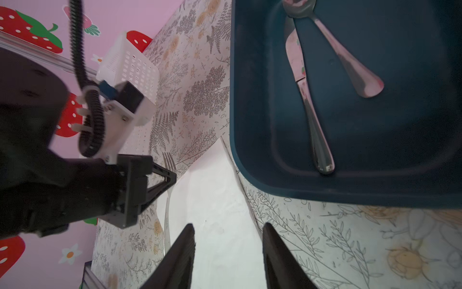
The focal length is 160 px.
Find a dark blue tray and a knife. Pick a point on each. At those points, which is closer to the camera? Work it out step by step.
Dark blue tray: pixel (393, 134), depth ≈ 12.6 cm
Knife: pixel (323, 159), depth ≈ 15.3 cm
Comparison: 12.6 < 15.3
Closer: dark blue tray
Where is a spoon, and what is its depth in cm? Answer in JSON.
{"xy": [368, 83], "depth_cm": 14.3}
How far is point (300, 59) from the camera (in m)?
0.186
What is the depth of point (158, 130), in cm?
40.1
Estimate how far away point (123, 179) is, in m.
0.164
